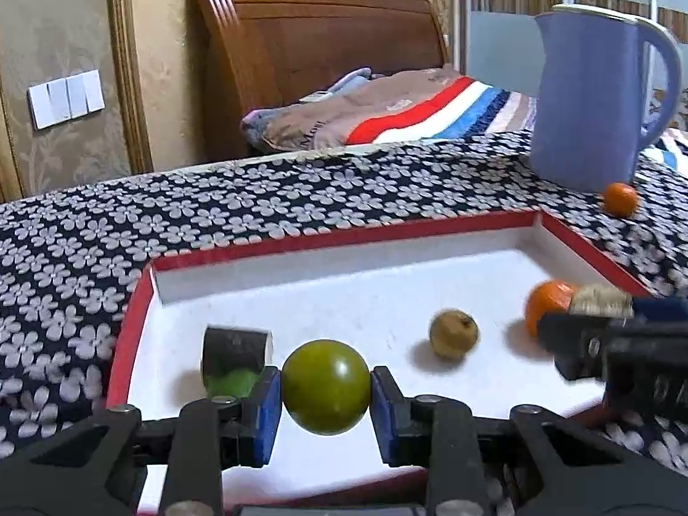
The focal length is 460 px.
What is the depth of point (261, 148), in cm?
113.4
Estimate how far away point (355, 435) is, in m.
0.217
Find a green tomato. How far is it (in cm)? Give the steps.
Location: (324, 378)
Edge pixels: (325, 340), (325, 434)
Apparent span = 434 - 340 = 94 px
Physical span ≈ 3.1 cm
Distance from the camera = focal length * physical span / apparent span = 460 * 3.1 / 94 = 15.2 cm
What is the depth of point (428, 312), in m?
0.299
